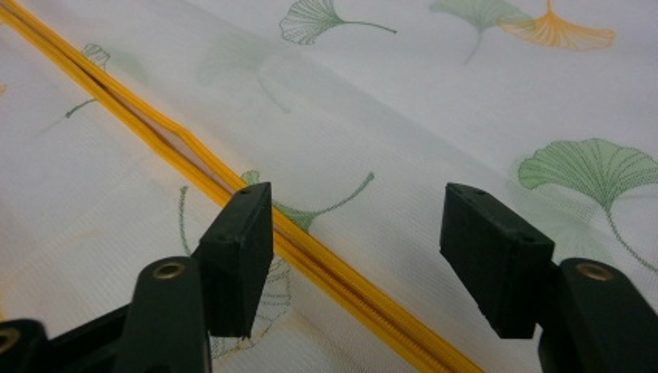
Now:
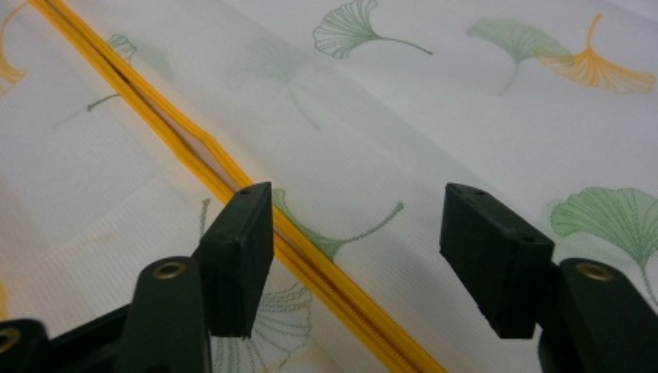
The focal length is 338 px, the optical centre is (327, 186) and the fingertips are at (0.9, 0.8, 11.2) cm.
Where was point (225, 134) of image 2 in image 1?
[199, 126]
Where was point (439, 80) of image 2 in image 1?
[405, 55]
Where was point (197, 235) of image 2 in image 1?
[177, 223]
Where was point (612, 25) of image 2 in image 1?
out of view
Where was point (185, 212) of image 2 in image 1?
[165, 201]
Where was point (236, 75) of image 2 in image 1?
[207, 70]
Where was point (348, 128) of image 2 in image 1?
[317, 108]
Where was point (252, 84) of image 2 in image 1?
[222, 77]
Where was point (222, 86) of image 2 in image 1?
[194, 82]
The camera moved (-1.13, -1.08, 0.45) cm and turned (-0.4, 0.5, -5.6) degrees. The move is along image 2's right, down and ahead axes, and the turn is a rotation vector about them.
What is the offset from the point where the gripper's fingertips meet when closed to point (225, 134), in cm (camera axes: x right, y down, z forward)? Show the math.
Same point in image 1: (199, 126)
Lens distortion: small
Corrected for the turn = (199, 126) rotated by (0.4, -0.5, 5.6) degrees = (202, 111)
Shift in x = 202 − 225 = -23 px
Pixels from centre = 202 − 327 = -125 px
Depth = (focal length × move right − pixels from centre × move ahead) ÷ shift = (338 × (-1.13) − (-125) × 0.45) ÷ (-23) = (-381.94 − (-56.25)) ÷ (-23) = -325.69 ÷ (-23) = 14.2 cm
Right of the camera = (x − centre x) × depth ÷ focal length = (225 − 327) × 14.2 ÷ 338 = -4.3 cm
Down from the camera = (y − centre y) × depth ÷ focal length = (134 − 186) × 14.2 ÷ 338 = -2.2 cm
From the fingertips = (right, down, depth) − fingertips = (-4.3, -2.2, 14.2) − (0.9, 0.8, 11.2) = (-5.2, -3.0, 3.0) cm
If I closed now, would that point be between the fingertips? no
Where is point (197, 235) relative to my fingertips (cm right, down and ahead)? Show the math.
Same point in image 1: (177, 223)
Lens distortion: small
Corrected for the turn = (177, 223) rotated by (0.4, -0.5, 5.6) degrees = (171, 206)
Shift in y = 206 − 235 = -29 px
Pixels from centre = 206 − 186 = 20 px
Depth = (focal length × move down − pixels from centre × move ahead) ÷ shift = (338 × (-1.08) − 20 × 0.45) ÷ (-29) = (-365.04 − 9) ÷ (-29) = -374.04 ÷ (-29) = 12.9 cm
Right of the camera = (x − centre x) × depth ÷ focal length = (197 − 327) × 12.9 ÷ 338 = -5.0 cm
Down from the camera = (y − centre y) × depth ÷ focal length = (235 − 186) × 12.9 ÷ 338 = 1.9 cm
From the fingertips = (right, down, depth) − fingertips = (-5.0, 1.9, 12.9) − (0.9, 0.8, 11.2) = (-5.9, 1.1, 1.7) cm
If I closed now, would that point be between the fingertips? no
